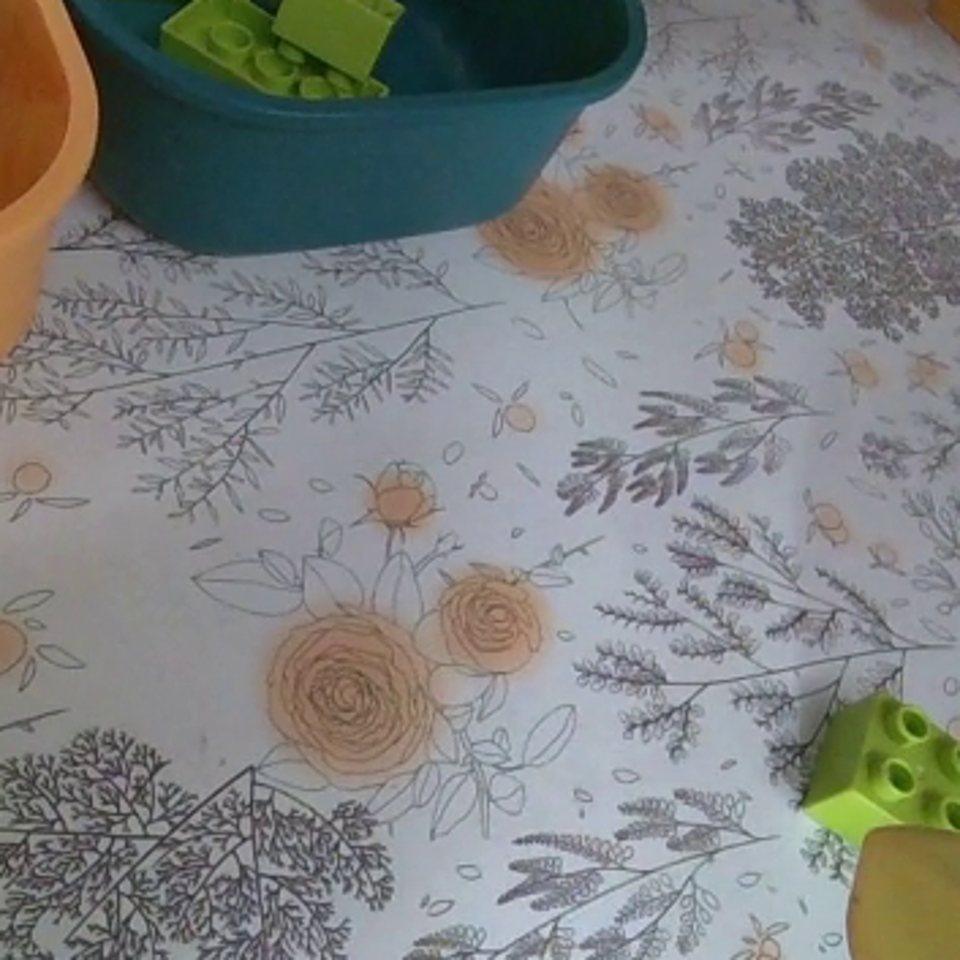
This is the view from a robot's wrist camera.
Give the along-axis distance from the fingertip plane to the small lime cube. (in cm) A rough figure will do.
13cm

Side of the small lime cube with respect to the end effector: left or right?
Right

